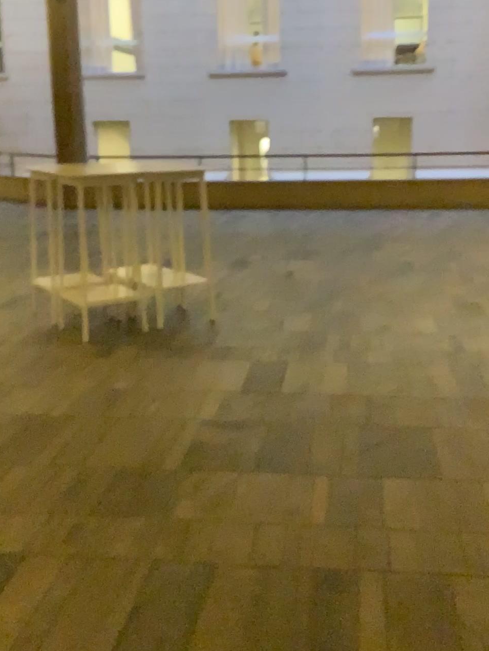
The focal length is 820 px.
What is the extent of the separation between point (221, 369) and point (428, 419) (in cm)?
129

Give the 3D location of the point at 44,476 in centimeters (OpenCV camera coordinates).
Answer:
(-87, 66, 364)

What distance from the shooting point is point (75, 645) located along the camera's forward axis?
8.23 ft

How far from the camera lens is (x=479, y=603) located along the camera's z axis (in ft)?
8.76

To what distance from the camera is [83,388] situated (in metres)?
4.67

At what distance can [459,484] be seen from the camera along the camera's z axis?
3489 mm

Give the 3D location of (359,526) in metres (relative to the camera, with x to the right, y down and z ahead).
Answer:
(0.44, 0.76, 3.18)

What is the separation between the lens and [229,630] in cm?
257

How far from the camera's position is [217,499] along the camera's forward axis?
3419 mm

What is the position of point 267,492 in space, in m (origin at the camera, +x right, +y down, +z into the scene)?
(0.10, 0.69, 3.48)

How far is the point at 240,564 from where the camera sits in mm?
2929

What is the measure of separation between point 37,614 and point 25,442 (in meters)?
1.46

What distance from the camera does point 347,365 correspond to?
490 centimetres

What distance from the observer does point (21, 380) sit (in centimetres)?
478
